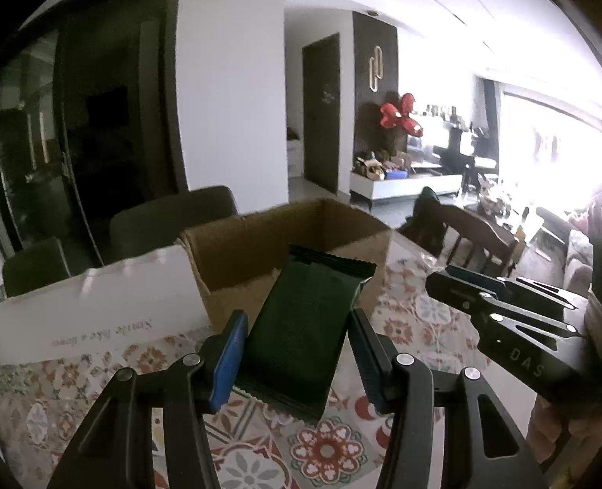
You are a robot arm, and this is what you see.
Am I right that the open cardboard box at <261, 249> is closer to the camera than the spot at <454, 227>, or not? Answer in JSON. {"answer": true}
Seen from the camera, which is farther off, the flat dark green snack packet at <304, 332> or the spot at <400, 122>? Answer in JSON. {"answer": "spot at <400, 122>"}
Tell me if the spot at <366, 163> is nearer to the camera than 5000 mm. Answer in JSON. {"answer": true}
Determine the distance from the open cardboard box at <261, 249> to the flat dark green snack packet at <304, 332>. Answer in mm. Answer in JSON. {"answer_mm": 260}
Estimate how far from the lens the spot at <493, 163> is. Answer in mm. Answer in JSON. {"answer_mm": 2982}
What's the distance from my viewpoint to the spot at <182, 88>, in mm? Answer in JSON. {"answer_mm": 910}
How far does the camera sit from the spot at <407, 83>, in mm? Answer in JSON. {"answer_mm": 2255}
